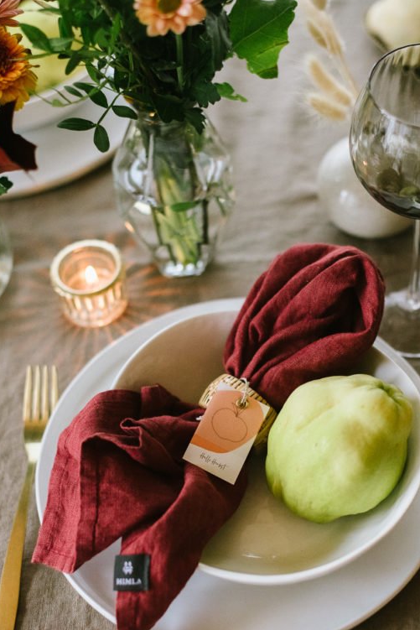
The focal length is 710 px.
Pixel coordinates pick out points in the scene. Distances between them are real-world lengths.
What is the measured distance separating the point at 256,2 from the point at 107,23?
12 cm

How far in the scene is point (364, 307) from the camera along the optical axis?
21.0 inches

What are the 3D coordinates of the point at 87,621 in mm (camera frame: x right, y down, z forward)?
(-92, 231, 531)

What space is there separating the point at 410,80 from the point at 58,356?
0.42 metres

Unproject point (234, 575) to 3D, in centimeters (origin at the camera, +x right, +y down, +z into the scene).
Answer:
(2, 17, 46)

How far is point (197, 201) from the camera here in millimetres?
670

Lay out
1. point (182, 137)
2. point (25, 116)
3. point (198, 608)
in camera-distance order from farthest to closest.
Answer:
point (25, 116)
point (182, 137)
point (198, 608)

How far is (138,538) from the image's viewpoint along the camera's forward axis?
46cm

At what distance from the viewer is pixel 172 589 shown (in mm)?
444

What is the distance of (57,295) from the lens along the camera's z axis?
761mm

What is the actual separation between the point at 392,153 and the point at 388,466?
0.25m

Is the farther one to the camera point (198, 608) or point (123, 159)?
point (123, 159)

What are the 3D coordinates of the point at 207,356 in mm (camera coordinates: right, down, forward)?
(-2, 36, 616)

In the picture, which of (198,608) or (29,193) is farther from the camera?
(29,193)

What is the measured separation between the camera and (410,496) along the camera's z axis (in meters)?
0.46

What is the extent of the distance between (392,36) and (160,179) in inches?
16.3

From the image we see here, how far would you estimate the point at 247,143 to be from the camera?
34.4 inches

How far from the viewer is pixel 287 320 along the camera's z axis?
1.85ft

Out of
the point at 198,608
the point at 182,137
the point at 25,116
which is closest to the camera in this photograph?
the point at 198,608

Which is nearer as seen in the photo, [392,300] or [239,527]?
[239,527]

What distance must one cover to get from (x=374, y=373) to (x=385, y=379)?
0.01m

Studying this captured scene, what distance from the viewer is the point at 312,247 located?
58 centimetres

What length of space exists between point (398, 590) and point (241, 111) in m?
0.61
